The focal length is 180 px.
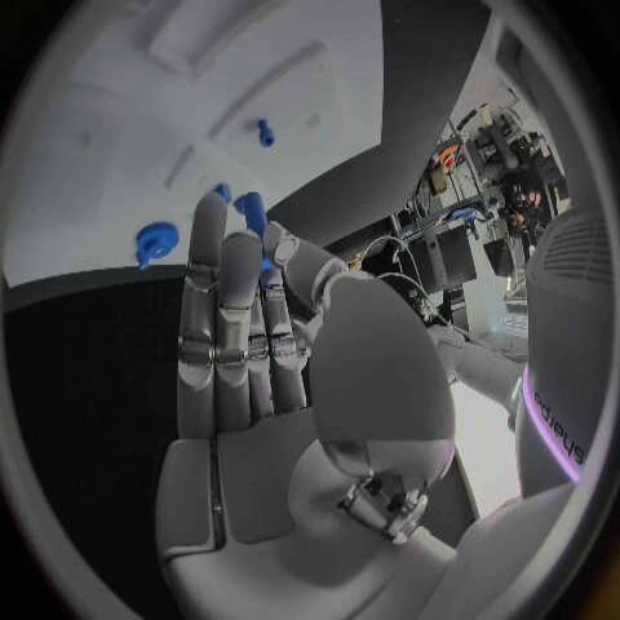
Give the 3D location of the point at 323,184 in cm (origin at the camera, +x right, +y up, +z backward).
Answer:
(3.2, 17.2, -26.8)

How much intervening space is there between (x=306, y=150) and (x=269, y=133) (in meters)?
0.075

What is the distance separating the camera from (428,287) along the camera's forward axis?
1.025 meters

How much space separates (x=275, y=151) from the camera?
0.524 ft

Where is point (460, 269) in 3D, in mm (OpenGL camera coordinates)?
(988, 204, -832)

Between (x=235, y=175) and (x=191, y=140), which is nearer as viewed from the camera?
(x=191, y=140)

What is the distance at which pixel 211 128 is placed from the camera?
0.103 m

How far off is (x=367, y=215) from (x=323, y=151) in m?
0.369

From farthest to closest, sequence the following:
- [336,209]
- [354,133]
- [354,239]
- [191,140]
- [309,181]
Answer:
[354,239] → [336,209] → [309,181] → [354,133] → [191,140]

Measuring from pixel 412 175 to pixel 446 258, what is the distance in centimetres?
85.1

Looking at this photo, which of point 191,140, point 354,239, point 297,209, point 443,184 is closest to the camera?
point 191,140

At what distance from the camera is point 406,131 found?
17.6 centimetres

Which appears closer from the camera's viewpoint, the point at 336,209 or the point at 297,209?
the point at 297,209

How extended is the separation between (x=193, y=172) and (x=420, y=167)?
1.365 ft

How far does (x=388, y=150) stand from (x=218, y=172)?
0.819 feet

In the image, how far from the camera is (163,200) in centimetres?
14.1

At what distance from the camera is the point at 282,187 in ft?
0.765

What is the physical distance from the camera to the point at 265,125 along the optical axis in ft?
0.377

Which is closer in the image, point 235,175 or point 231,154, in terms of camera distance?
point 231,154

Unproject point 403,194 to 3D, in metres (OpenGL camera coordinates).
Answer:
(0.282, 0.263, -0.409)

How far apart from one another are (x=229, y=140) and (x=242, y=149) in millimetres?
18

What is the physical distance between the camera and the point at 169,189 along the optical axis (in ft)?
0.439

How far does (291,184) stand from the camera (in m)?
0.233
